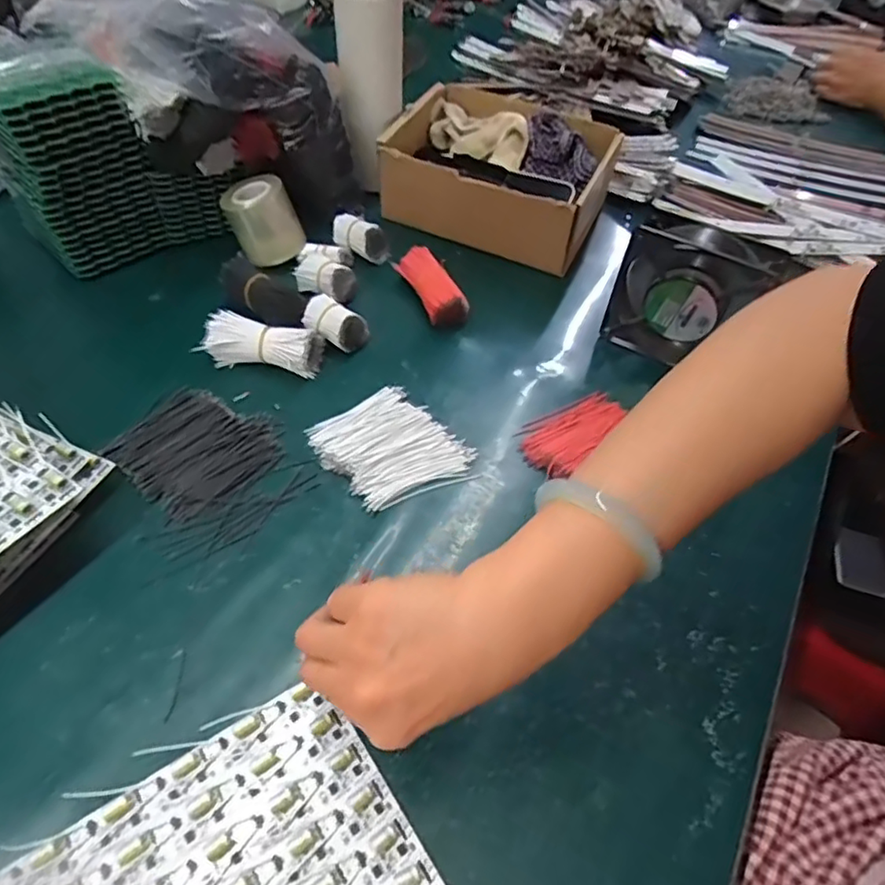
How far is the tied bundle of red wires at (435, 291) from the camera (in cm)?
58.5
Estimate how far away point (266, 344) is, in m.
0.503
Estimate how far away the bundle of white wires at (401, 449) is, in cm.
47.6
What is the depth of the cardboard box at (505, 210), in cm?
65.9
